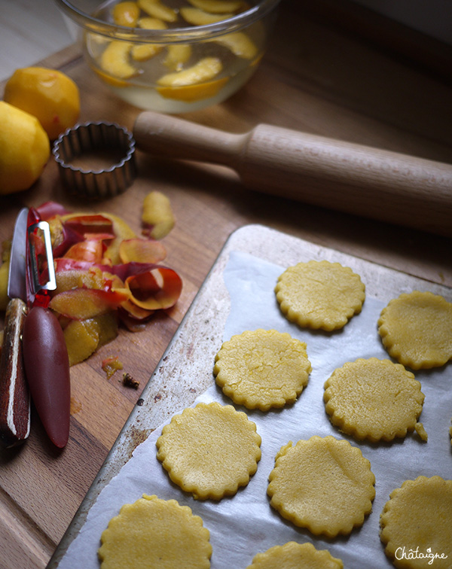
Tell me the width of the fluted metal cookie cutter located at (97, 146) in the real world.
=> My estimate is 2.5 in.
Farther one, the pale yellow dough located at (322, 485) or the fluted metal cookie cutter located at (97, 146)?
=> The fluted metal cookie cutter lies farther out.
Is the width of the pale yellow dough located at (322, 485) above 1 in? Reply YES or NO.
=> YES.
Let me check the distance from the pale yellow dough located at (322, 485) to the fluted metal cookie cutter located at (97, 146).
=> They're about 12.8 in apart.
